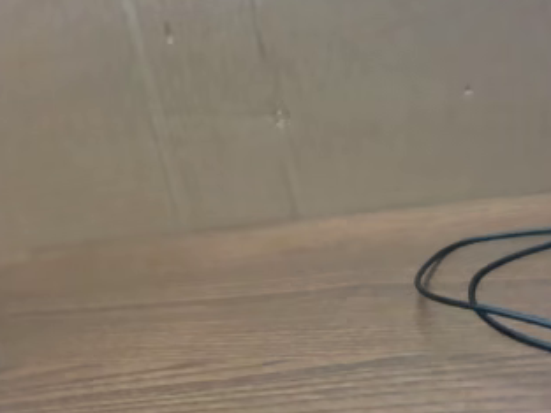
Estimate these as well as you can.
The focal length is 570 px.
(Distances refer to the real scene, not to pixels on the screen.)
How far would I have to move to get from point (212,289) to point (449,160) in a straight line? Round it.
=> 11 inches
Which would the camera see as farther away: point (374,331) or point (358,85)?
=> point (358,85)
From the camera, how far is point (256,269)? Round it.
=> 22 inches
farther from camera: point (80,410) or point (449,160)?
=> point (449,160)
Next, the distance between point (358,85) and point (161,387). Round it.
=> 14 inches
Point (161,387) and point (212,289): which of them is farther from the lens?
=> point (212,289)
